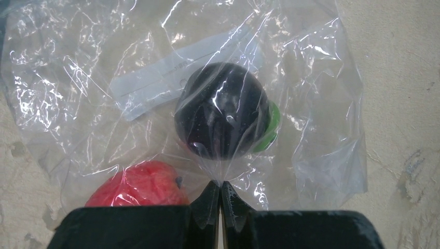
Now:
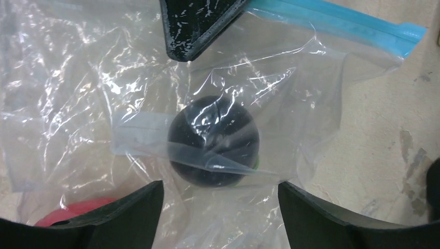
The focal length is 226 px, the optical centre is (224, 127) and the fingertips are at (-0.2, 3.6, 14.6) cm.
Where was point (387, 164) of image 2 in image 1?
[429, 108]
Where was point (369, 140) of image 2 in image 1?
[403, 83]
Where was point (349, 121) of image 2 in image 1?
[377, 62]
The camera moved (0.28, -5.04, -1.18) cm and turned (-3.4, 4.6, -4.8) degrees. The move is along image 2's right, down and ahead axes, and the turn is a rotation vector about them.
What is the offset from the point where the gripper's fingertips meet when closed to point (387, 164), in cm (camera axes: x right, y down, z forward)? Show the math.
In image 1: (429, 108)
Lens distortion: small
Corrected for the turn = (429, 108) rotated by (3.4, -4.6, 4.8) degrees = (400, 112)
Parallax in y = 112 - 164 = -52 px
Pixels from centre = 112 - 127 = -15 px
Depth = (focal length × move down - pixels from centre × move ahead) / parallax = (226 × (-5.04) - (-15) × (-1.18)) / (-52) = (-1139.04 - 17.7) / (-52) = -1156.74 / (-52) = 22.2 cm
Right of the camera ≈ 16.3 cm
Down from the camera ≈ 3.7 cm
From the fingertips = (right, down, depth) - fingertips = (16.3, 3.7, 22.2) - (-0.2, 3.6, 14.6) = (16.5, 0.1, 7.6) cm
Between the fingers? no
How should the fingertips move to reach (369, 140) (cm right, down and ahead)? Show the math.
In image 1: (403, 83)
Lens distortion: small
Corrected for the turn = (403, 83) rotated by (3.4, -4.6, 4.8) degrees = (380, 86)
Parallax in y = 86 - 140 = -54 px
Pixels from centre = 86 - 127 = -41 px
Depth = (focal length × move down - pixels from centre × move ahead) / parallax = (226 × (-5.04) - (-41) × (-1.18)) / (-54) = (-1139.04 - 48.38) / (-54) = -1187.42 / (-54) = 22.0 cm
Right of the camera ≈ 14.3 cm
Down from the camera ≈ 1.3 cm
From the fingertips = (right, down, depth) - fingertips = (14.3, 1.3, 22.0) - (-0.2, 3.6, 14.6) = (14.5, -2.3, 7.4) cm
Between the fingers? no
